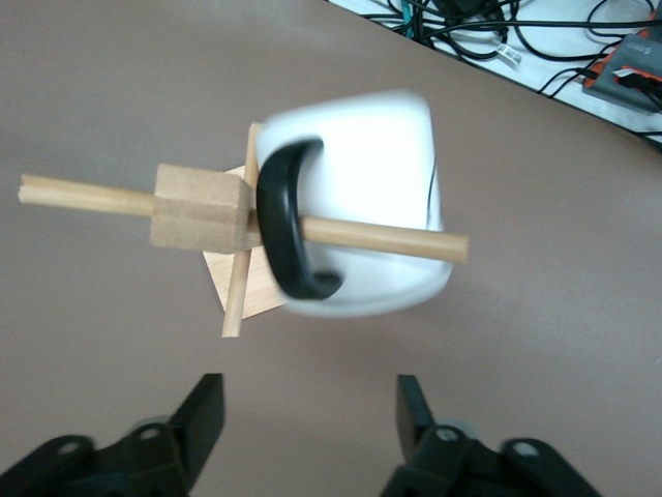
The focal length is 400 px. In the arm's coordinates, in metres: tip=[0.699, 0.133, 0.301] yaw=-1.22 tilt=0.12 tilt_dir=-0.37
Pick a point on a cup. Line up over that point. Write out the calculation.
Cup: pixel (357, 202)
Spot straight below the gripper: (306, 306)
Gap right in the picture ≈ 0.022 m
Gap up in the picture ≈ 0.084 m
Picture right, in the arm's axes = (cos(yaw), sin(yaw)) = (cos(-1.22), sin(-1.22)) = (0.344, -0.939)
Picture up, in the arm's axes = (-sin(yaw), cos(yaw)) = (0.939, 0.344)
Move = gap right * picture right + gap up * picture up = 0.022 * (0.344, -0.939) + 0.084 * (0.939, 0.344) = (0.086, 0.008) m
Goal = tip + move = (0.699, 0.133) + (0.086, 0.008) = (0.785, 0.141) m
Distance to move = sqrt(0.086^2 + 0.008^2) = 0.086 m
Lined up to begin with (within 0.02 m)? 0.086 >= 0.02, so no
